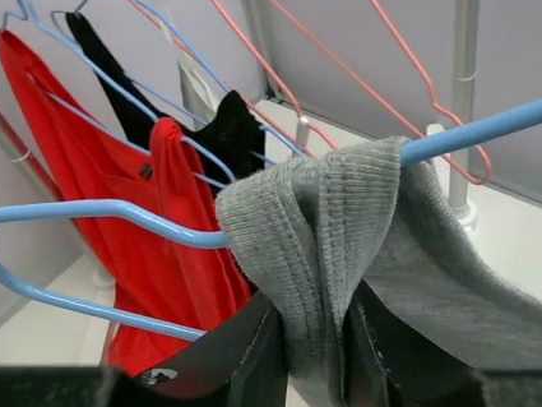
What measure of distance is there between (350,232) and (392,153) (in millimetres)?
20

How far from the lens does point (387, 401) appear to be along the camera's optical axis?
7.1 centimetres

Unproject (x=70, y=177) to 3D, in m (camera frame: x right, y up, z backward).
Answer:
(-0.228, 0.029, -0.600)

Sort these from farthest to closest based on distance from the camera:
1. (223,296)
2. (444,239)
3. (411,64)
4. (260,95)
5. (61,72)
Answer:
(260,95), (411,64), (61,72), (223,296), (444,239)

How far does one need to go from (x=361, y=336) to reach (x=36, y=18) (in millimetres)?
681

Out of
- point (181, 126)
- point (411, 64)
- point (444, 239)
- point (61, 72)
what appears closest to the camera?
point (444, 239)

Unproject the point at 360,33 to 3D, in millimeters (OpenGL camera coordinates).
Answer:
(142, 267, -789)

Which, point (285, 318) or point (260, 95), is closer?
point (285, 318)

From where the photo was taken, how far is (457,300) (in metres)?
0.149

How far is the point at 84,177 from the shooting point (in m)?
0.596

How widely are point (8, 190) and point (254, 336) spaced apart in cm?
71.4

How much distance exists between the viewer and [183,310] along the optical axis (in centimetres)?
60.5

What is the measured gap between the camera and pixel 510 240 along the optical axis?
0.662m

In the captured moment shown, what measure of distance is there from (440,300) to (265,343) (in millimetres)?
74

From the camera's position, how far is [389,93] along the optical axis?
2.728 feet

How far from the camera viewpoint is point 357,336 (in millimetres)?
98

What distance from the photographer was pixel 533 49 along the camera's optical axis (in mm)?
602

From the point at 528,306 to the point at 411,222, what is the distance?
0.047 metres

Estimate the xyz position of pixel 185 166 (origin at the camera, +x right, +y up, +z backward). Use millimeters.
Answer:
(-71, 31, -434)

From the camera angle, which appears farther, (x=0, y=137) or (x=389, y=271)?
(x=0, y=137)

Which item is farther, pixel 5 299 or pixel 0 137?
pixel 5 299

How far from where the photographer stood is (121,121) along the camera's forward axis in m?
0.603
